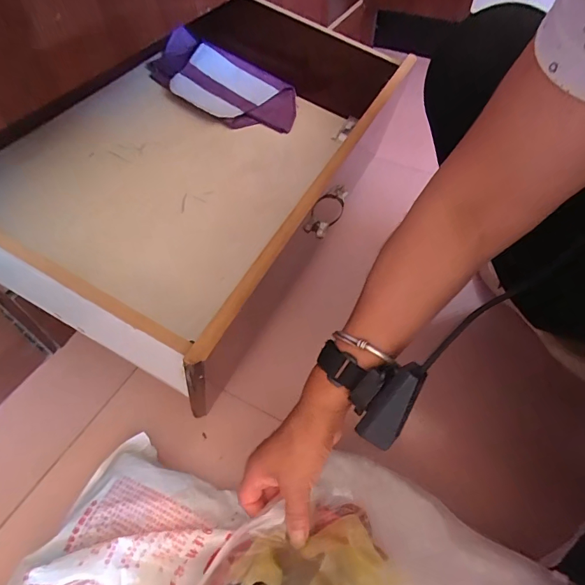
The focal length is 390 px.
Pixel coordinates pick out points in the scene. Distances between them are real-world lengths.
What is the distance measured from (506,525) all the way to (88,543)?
0.486 meters

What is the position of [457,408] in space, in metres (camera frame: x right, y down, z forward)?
(0.246, 0.173, 0.583)

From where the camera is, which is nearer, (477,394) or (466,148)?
(466,148)

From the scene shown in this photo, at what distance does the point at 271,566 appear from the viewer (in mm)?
319

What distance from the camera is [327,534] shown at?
1.130ft

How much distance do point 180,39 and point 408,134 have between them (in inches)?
17.22

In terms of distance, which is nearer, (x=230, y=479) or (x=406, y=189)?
(x=230, y=479)

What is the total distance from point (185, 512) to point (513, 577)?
0.303 m

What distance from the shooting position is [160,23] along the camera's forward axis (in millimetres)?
682

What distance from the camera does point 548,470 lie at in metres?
0.514

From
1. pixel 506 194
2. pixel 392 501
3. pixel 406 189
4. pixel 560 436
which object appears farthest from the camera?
pixel 406 189

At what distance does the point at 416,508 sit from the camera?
1.275 feet

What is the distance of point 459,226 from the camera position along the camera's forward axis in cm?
28.5

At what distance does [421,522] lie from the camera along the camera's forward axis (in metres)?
0.378

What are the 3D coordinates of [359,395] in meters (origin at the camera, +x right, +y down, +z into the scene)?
(0.054, 0.082, 0.312)

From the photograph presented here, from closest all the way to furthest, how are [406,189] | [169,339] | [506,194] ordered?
[506,194], [169,339], [406,189]

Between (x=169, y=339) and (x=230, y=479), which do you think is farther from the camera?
(x=230, y=479)

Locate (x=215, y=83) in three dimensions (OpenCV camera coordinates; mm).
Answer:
(-133, -359, 672)

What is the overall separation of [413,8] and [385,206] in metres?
0.614

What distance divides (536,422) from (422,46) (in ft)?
3.332

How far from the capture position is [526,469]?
525 mm

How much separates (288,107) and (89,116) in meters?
0.327

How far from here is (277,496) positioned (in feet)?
1.198
